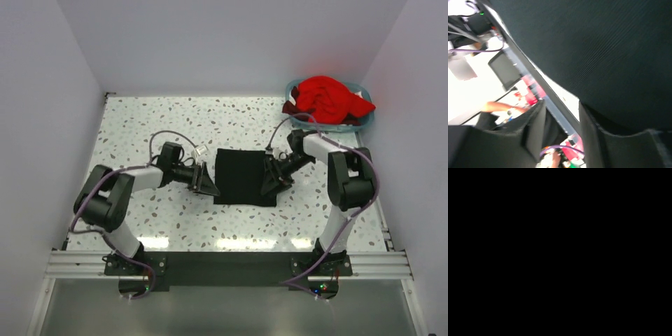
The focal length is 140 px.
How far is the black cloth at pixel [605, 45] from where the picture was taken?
Around 8.2 cm

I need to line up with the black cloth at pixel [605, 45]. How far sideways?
Right 2.7 cm

